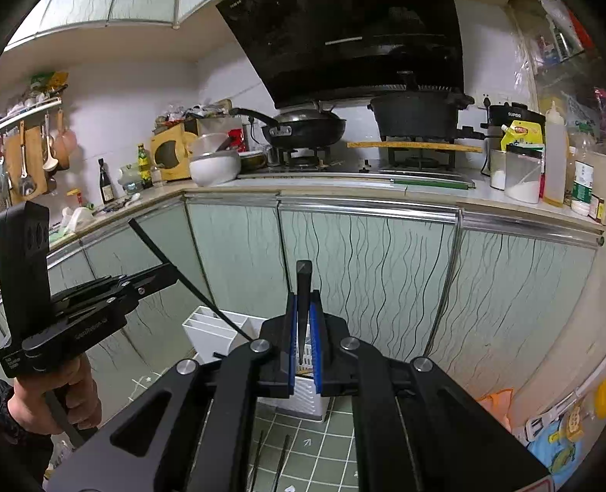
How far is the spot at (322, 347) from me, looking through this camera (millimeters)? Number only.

82

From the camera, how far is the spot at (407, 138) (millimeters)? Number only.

600

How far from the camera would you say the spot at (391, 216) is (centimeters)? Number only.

48.5

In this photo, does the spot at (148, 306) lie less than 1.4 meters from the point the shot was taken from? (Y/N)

Y

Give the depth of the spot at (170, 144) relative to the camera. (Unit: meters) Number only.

0.998

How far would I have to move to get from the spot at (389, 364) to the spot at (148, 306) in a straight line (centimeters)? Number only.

93.3

